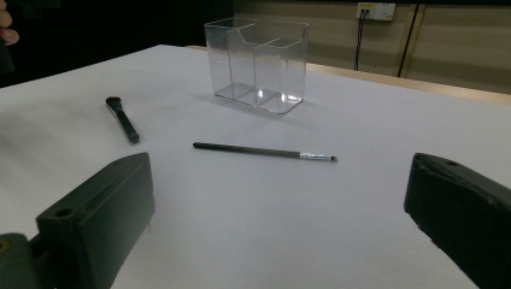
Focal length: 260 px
### Which horizontal direction in the frame leads the short brush seen at (123, 119) to the thin brush seen at (262, 151)?
right

### As the frame is displayed, does the short brush seen at (123, 119) sit down or up from the organiser seen at (258, 64)?
down

### To drag the organiser seen at (258, 64) across to the thin brush seen at (262, 151), does it go up or down in the image?
down

### Pick the short brush seen at (123, 119) as your reference: is the organiser seen at (258, 64) to the left or to the right in the frame?
right

### Assess: is the organiser seen at (258, 64) narrow enough for a finger spread of 8 cm? (yes/no)
no

